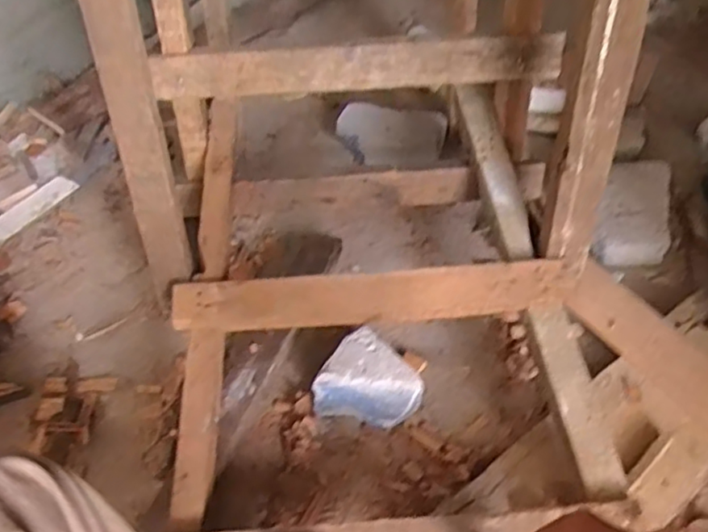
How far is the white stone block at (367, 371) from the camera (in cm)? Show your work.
Edges: (329, 357), (405, 420)
Actual size ≈ 14.2 cm
Apparent size = √((405 - 329)² + (420 - 357)²) = 99 px
Focal length ≈ 630 px
Depth = focal length · actual size / apparent size = 630 · 14.2 / 99 = 90.4 cm
